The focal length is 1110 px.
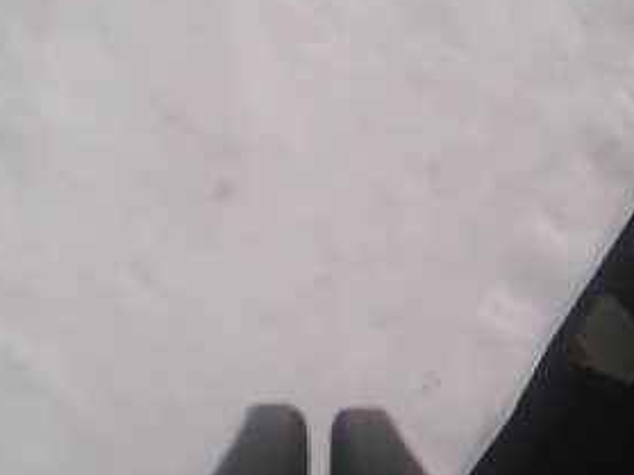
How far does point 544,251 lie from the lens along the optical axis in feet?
1.01

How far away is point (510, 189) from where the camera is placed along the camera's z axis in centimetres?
30.2

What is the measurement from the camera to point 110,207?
0.809 feet

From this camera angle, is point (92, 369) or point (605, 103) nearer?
point (92, 369)

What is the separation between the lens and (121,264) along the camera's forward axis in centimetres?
24.7

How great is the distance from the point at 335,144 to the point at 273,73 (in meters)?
0.02

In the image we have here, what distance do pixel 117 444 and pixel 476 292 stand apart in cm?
10.3

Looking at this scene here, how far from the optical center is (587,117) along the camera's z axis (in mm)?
319

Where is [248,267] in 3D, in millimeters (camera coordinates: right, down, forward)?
(-16, 7, 262)

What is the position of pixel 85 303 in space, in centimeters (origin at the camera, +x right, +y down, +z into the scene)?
(-5.0, 1.4, 24.3)

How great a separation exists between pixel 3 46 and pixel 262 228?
70mm

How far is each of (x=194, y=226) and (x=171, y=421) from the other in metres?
0.04

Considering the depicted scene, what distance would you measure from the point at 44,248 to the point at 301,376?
0.07 m

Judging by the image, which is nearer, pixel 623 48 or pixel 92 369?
pixel 92 369

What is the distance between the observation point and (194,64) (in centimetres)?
25.8

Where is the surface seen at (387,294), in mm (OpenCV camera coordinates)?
(18, 14, 279)

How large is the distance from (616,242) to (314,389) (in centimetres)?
11.4

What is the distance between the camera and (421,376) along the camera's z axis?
281 mm

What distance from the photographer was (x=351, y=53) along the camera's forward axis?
27.9 centimetres

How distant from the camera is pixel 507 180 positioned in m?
0.30
